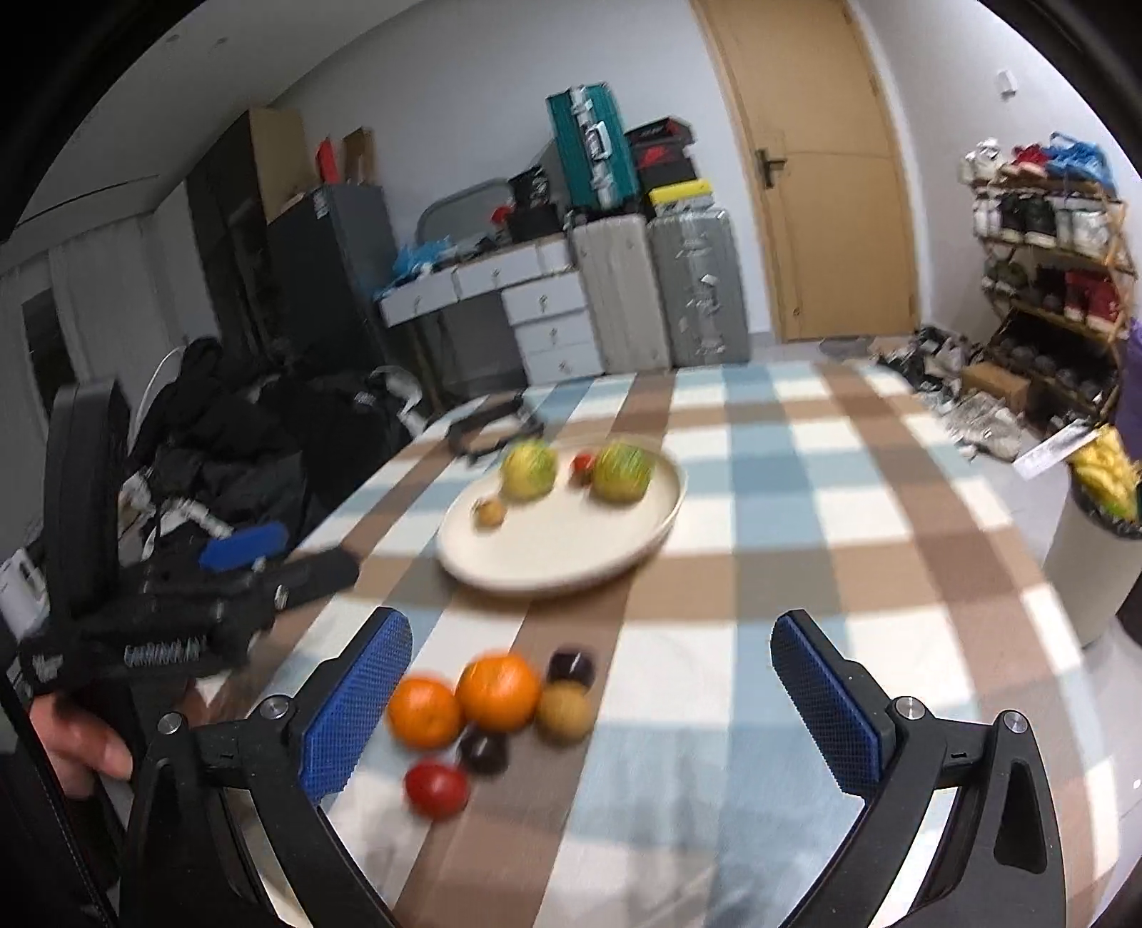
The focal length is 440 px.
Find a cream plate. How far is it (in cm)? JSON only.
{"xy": [561, 542], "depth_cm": 34.5}
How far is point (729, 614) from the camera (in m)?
0.248
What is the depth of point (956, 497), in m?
0.266
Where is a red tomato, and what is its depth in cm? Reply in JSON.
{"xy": [434, 787], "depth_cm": 16.1}
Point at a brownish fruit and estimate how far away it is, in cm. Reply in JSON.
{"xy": [564, 717], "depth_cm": 19.1}
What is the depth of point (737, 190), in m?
2.031
